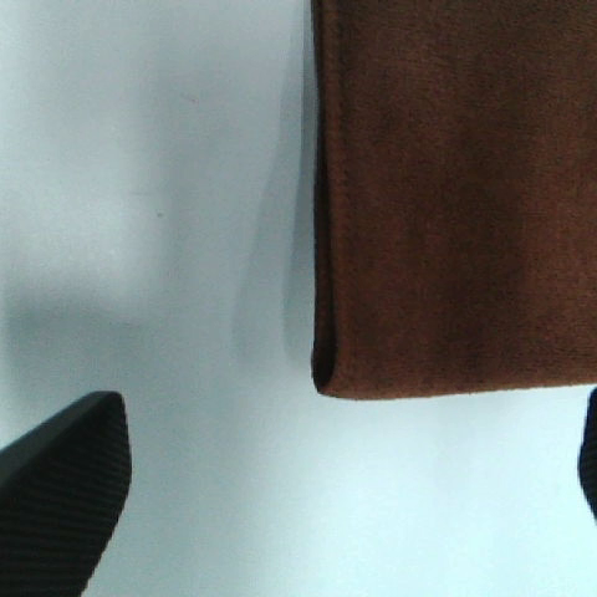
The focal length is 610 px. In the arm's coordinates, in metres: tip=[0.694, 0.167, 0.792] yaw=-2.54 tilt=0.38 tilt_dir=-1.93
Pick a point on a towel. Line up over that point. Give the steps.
Towel: at (520, 187)
Going straight down, the gripper lands at: (288, 351)
Error right in the image ≈ 0.072 m
Error up in the image ≈ 0.048 m
Image right, in the arm's axes = (cos(yaw), sin(yaw)) = (cos(-2.54), sin(-2.54)) = (-0.824, -0.566)
Image up, in the arm's axes = (-sin(yaw), cos(yaw)) = (0.566, -0.824)
Move = error right × image right + error up × image up = 0.072 × (-0.824, -0.566) + 0.048 × (0.566, -0.824) = (-0.032, -0.080) m
Goal = tip + move = (0.694, 0.167) + (-0.032, -0.080) = (0.662, 0.087) m
Distance to move = √((-0.032)² + (-0.080)²) = 0.086 m
Lined up before the move (within 0.02 m)? 0.086 ≥ 0.02, so no
